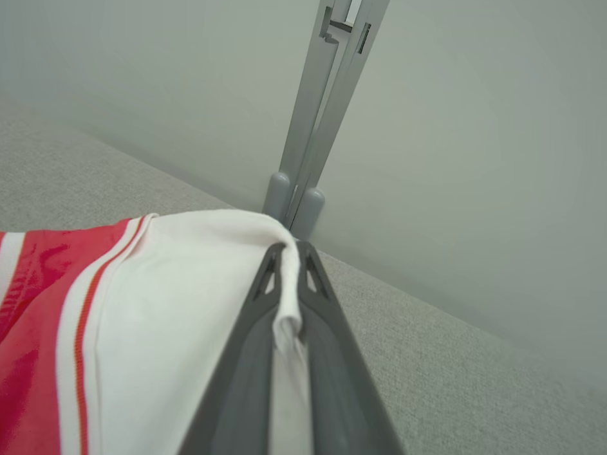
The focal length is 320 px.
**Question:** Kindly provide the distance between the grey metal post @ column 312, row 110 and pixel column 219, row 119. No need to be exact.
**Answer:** Approx. 17 cm

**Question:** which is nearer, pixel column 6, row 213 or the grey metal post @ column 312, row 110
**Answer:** Pixel column 6, row 213

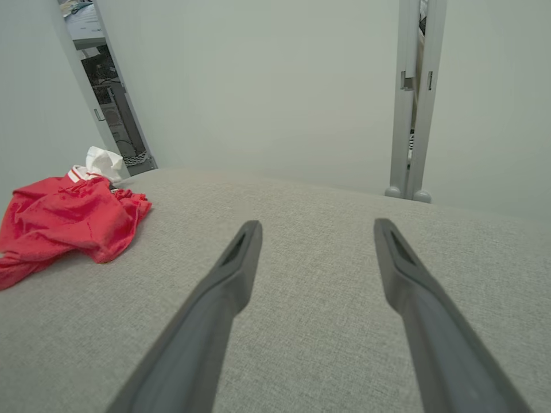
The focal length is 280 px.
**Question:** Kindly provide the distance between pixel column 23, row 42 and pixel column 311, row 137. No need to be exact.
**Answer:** Approx. 73 cm

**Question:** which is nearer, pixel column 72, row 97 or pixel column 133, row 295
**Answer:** Pixel column 133, row 295

